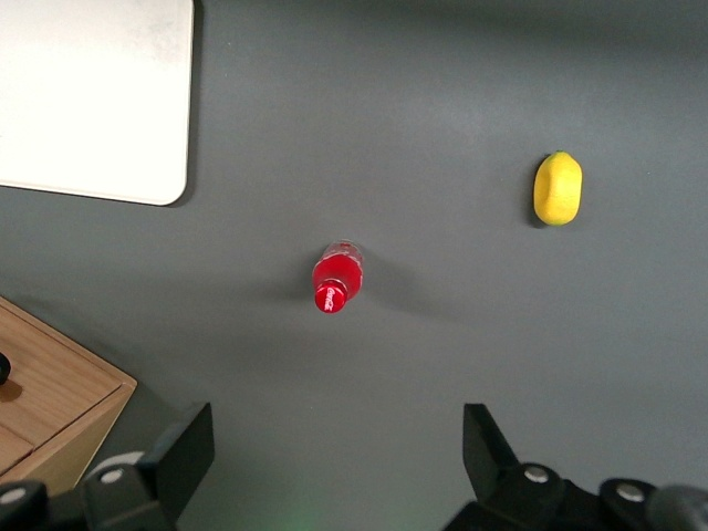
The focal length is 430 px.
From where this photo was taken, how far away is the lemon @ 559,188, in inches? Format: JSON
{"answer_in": 19.4}
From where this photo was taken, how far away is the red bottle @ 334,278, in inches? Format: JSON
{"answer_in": 15.9}
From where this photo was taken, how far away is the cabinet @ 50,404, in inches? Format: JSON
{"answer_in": 19.1}
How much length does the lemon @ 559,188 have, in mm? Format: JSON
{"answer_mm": 87}
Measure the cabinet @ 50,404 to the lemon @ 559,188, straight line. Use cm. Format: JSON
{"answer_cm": 63.8}
